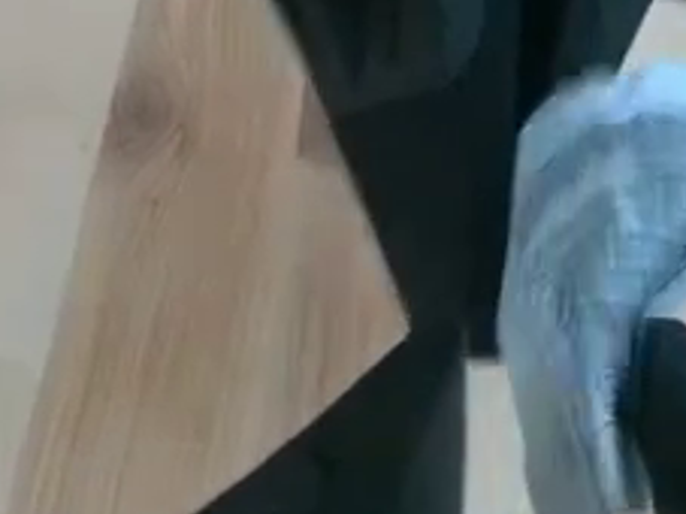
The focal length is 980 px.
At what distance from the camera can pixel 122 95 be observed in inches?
9.17

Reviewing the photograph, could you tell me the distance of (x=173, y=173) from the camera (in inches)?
8.93

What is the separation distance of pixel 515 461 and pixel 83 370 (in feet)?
0.302

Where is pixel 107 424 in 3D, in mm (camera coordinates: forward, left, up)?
(200, 45, -32)

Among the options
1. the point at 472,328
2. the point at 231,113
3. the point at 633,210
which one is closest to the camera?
the point at 633,210

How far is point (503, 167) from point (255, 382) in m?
0.102

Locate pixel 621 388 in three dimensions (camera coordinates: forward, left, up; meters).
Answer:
(0.103, -0.030, -0.014)

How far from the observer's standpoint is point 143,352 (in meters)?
0.207

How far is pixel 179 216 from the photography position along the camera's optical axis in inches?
8.75

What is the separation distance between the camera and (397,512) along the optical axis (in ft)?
0.213

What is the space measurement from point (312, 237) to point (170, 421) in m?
0.052

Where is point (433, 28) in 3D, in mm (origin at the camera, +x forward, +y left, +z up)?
(120, -12, 29)

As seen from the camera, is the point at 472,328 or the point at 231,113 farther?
the point at 231,113

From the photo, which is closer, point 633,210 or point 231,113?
point 633,210

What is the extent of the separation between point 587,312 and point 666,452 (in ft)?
0.060

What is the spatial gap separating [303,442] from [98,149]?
0.532 feet

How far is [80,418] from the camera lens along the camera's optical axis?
0.653 ft

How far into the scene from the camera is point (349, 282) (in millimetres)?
224

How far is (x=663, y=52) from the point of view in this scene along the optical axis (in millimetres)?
278

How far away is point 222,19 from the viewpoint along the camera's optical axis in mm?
248

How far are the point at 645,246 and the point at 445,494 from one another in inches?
1.43

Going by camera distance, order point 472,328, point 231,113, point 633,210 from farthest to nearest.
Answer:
point 231,113, point 472,328, point 633,210
